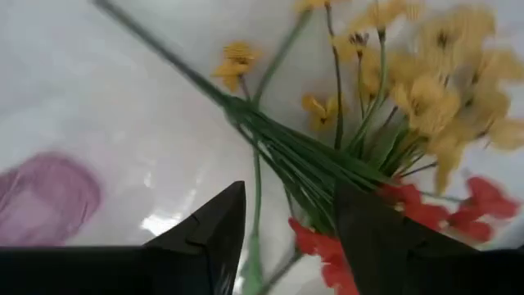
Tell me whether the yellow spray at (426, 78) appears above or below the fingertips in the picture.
above

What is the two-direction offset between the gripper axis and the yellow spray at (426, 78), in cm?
8.6 centimetres right / 4.0 centimetres up

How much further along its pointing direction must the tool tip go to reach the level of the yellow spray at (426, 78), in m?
0.068 metres

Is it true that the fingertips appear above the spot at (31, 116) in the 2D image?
no

